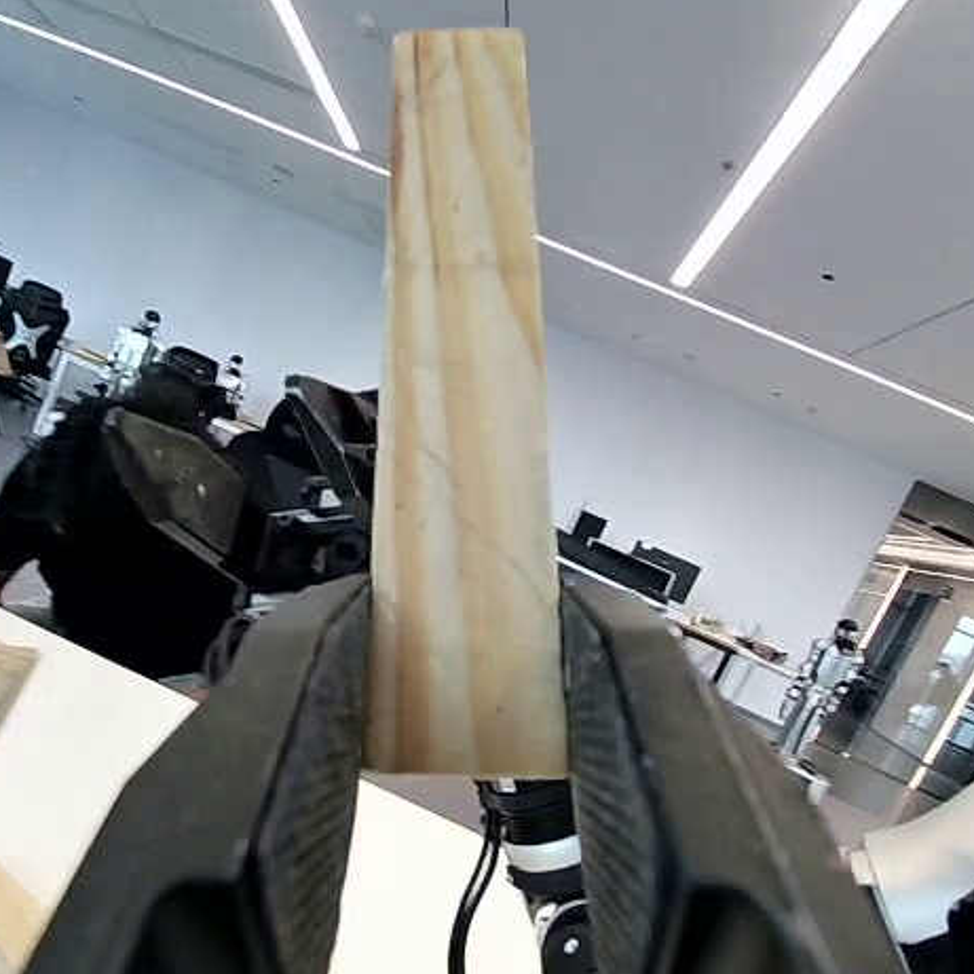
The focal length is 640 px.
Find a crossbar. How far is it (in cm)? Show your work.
Location: (461, 400)
Endpoints: (381, 403), (546, 403)
Size in the image = 546 - 381 = 165 px
True size ~ 2.6 cm
Distance from the camera = focal length * true size / size in the image = 640 * 2.6 / 165 = 10.1 cm
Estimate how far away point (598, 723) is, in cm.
7.1
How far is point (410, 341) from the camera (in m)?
0.104
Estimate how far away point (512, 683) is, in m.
0.090
